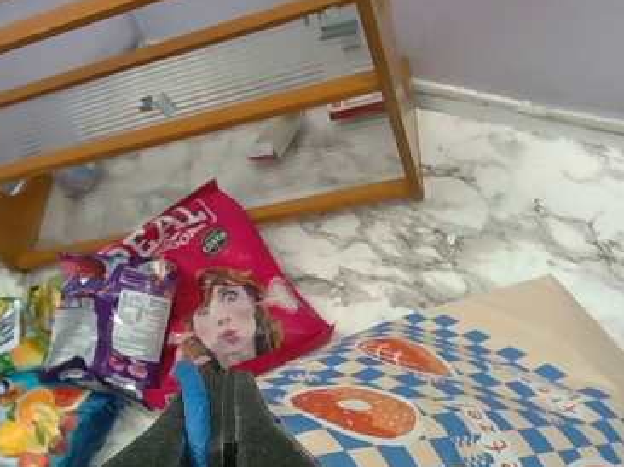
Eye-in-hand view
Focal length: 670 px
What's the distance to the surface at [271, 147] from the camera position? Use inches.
About 29.3 in
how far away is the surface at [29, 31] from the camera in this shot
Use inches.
About 20.3 in
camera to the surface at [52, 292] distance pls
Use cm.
About 71.2 cm
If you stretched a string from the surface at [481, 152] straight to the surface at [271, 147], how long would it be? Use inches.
About 8.6 in
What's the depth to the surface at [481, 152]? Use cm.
About 69.5 cm
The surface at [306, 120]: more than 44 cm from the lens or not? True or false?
True
